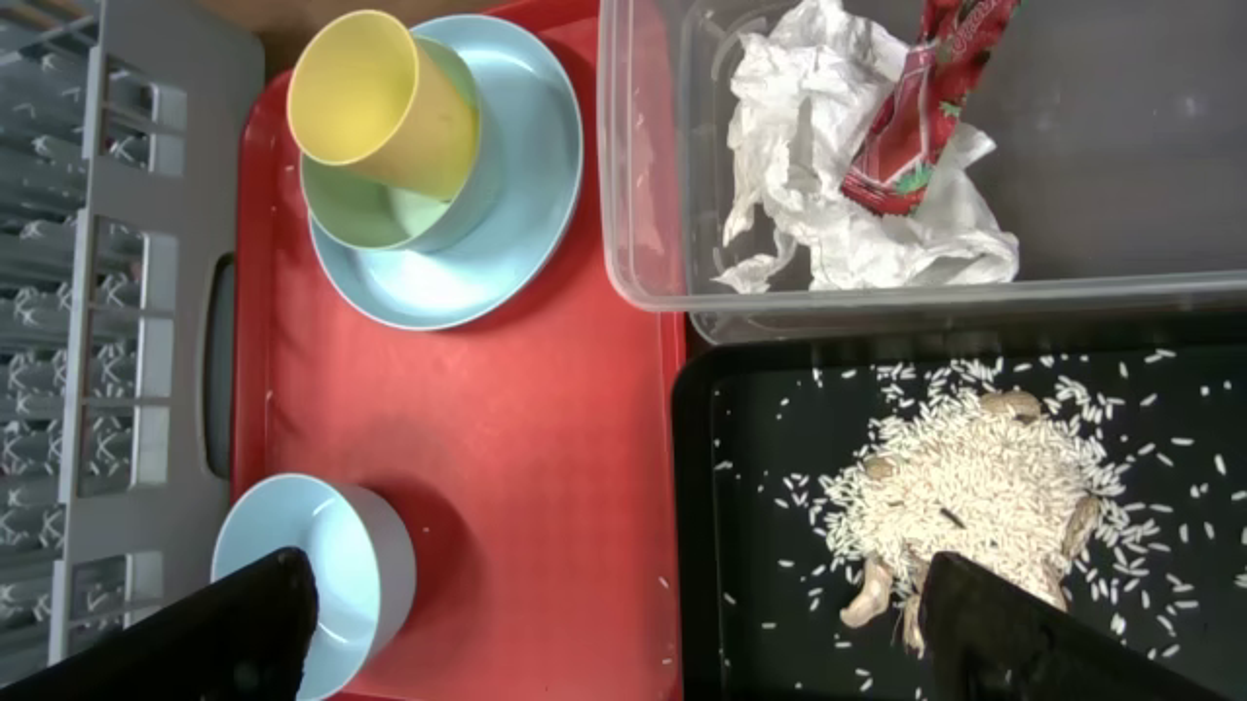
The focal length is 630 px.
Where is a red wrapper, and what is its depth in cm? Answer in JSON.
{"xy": [916, 115], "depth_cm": 25.0}
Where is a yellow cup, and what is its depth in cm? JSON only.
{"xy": [384, 108], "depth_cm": 31.3}
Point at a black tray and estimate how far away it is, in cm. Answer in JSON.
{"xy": [760, 585], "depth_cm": 29.5}
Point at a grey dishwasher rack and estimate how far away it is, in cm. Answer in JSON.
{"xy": [117, 236], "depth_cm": 35.7}
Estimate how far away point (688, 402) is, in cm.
30.4
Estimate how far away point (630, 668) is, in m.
0.311
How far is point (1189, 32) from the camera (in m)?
0.261
